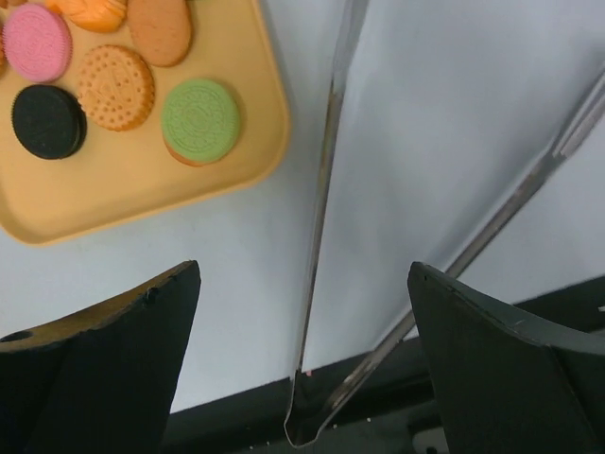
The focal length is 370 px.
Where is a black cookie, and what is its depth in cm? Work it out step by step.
Location: (49, 118)
Edges: (12, 122), (86, 122)
Span in pixels = 86 - 12 = 74 px
Actual span ≈ 4.6 cm
Distance from the camera = focal length × actual span / span in pixels = 370 × 4.6 / 74 = 23.0 cm
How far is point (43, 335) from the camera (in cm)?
7.8
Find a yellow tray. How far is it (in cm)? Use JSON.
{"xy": [123, 179], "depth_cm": 23.2}
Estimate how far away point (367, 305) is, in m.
0.218
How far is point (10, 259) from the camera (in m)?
0.271
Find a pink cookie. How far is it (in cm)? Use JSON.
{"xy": [36, 37], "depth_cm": 21.8}
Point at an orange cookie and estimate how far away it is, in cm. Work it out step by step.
Location: (116, 90)
Edges: (116, 45), (116, 130)
Span in pixels = 130 - 45 = 85 px
Actual span ≈ 4.6 cm
Distance from the camera = focal length × actual span / span in pixels = 370 × 4.6 / 85 = 20.0 cm
